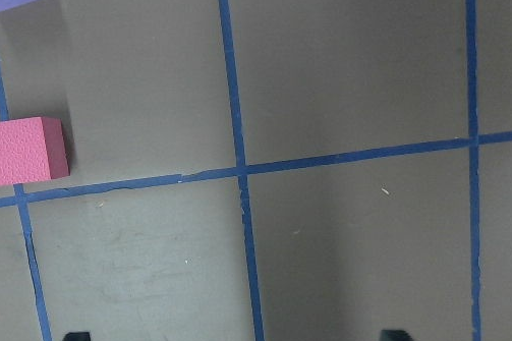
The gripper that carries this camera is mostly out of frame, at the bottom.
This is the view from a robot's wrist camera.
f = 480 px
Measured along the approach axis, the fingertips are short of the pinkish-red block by 11.6in.
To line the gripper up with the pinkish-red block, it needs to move 7.2in left.
